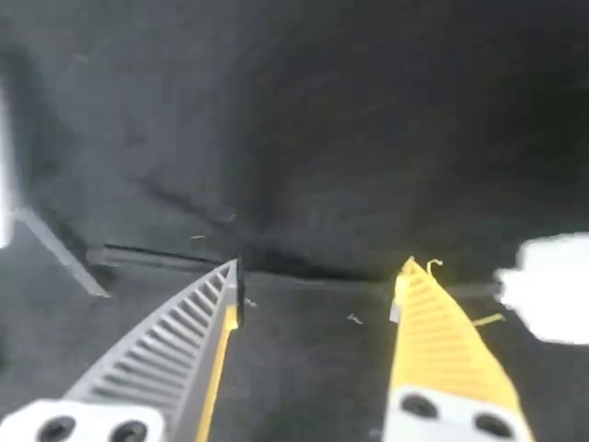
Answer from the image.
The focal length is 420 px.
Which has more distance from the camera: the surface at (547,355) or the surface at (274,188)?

the surface at (547,355)

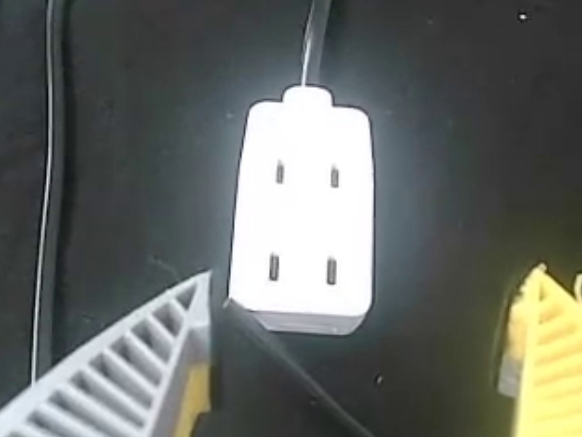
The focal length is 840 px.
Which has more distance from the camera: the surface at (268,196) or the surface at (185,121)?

the surface at (185,121)

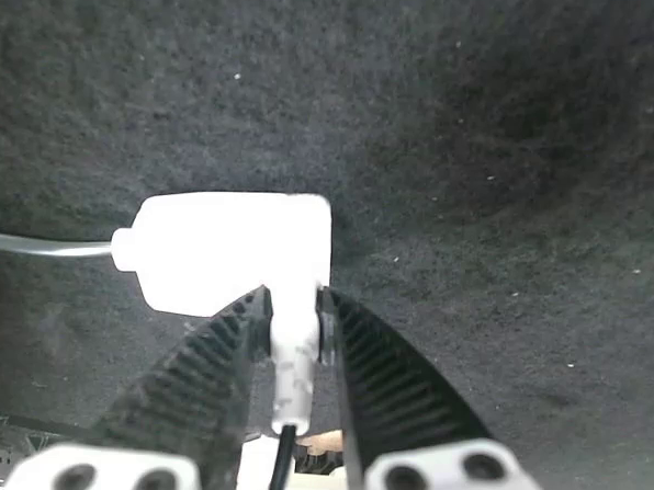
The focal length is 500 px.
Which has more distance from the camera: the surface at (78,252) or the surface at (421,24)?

the surface at (78,252)

